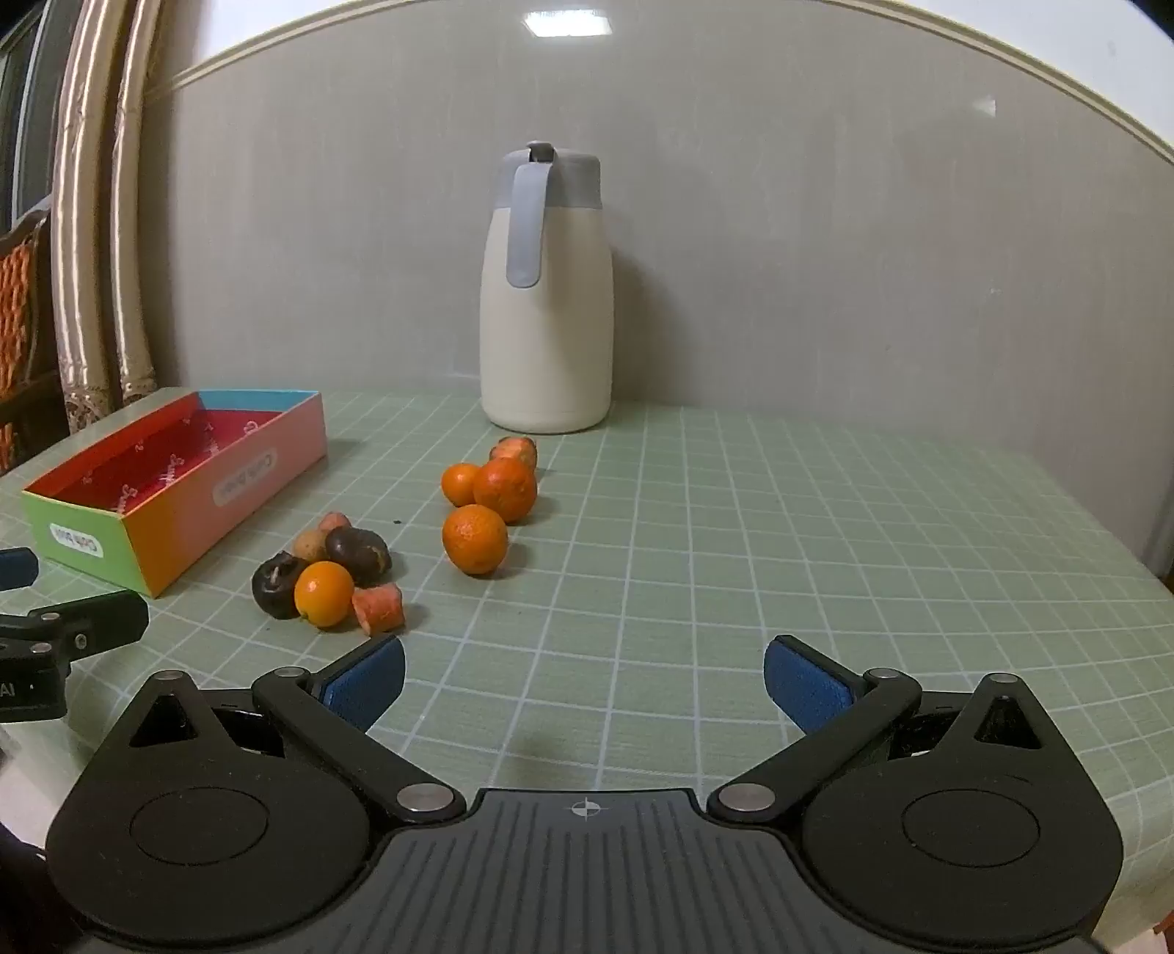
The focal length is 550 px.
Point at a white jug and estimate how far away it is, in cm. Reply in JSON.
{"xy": [548, 296], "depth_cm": 44.2}
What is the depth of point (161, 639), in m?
0.23
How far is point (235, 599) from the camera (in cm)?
26.9
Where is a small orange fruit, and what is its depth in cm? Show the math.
Position in the image: (475, 534)
Opposite edges: (464, 506), (486, 572)
Size in pixels = sqrt((486 - 464)**2 + (572 - 506)**2) = 70 px
Real size ~ 3.8 cm
Distance from the camera = focal length * real size / size in pixels = 550 * 3.8 / 70 = 29.9 cm
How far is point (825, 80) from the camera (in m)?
0.43
